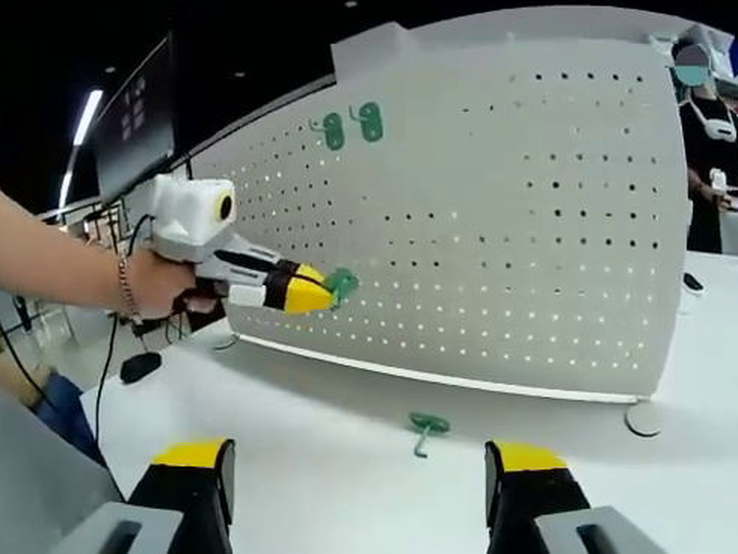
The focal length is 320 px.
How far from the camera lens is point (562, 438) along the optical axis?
24.4cm

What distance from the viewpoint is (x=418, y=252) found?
34.5 cm

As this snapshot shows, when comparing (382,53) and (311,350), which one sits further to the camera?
(382,53)

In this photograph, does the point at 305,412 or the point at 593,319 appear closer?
the point at 593,319

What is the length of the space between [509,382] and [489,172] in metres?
0.232

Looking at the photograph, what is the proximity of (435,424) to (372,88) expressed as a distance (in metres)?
0.362

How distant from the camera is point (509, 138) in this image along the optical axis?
257mm

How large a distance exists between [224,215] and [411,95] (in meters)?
0.219

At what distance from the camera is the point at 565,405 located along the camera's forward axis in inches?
11.29

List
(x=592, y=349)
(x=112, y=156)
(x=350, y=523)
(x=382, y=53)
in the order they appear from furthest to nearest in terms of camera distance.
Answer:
(x=382, y=53) → (x=112, y=156) → (x=592, y=349) → (x=350, y=523)

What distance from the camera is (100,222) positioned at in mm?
3540

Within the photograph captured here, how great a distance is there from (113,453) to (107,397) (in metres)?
0.192

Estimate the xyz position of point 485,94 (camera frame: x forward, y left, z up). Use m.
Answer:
(0.253, -0.111, 0.174)

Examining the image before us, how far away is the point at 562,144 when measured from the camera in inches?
9.15

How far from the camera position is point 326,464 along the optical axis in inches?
10.73

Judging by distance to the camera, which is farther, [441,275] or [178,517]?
[441,275]

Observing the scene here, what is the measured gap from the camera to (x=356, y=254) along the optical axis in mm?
388

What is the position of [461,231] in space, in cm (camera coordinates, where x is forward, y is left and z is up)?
(31.3, -9.3, 4.6)

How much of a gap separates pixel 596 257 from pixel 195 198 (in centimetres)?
36.5

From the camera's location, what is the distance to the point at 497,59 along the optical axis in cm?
23.3

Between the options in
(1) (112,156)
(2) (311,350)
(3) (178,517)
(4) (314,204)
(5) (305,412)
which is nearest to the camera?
(3) (178,517)

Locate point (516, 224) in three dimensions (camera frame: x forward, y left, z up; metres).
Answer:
(0.281, -0.142, 0.052)

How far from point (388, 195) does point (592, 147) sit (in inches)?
8.64
